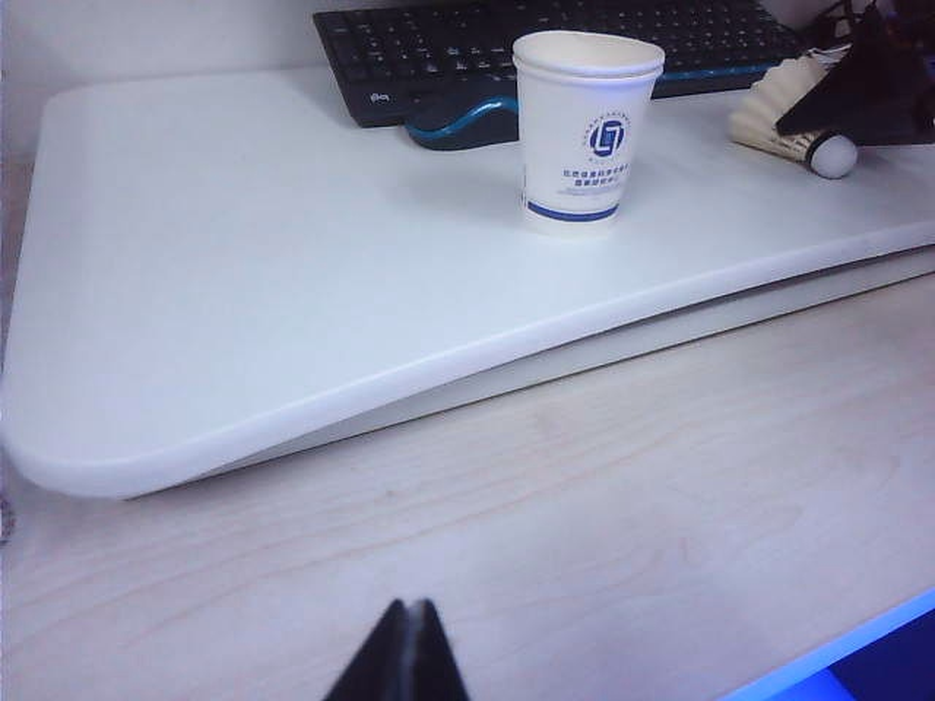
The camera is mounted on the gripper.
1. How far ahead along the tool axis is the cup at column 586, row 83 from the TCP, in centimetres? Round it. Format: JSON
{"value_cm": 25}
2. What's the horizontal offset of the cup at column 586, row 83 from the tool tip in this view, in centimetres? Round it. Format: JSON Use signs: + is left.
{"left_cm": -5}
